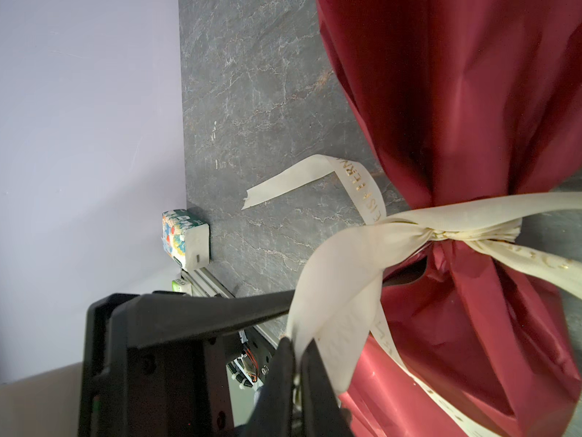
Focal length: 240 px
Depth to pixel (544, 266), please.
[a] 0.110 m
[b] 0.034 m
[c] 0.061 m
a

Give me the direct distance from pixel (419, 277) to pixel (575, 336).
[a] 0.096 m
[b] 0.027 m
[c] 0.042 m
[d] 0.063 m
a

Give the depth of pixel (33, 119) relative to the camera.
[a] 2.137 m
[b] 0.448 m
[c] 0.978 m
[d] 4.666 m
b

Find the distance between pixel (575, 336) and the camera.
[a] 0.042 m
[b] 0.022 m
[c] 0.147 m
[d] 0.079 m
c

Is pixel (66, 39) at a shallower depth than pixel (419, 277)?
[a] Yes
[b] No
b

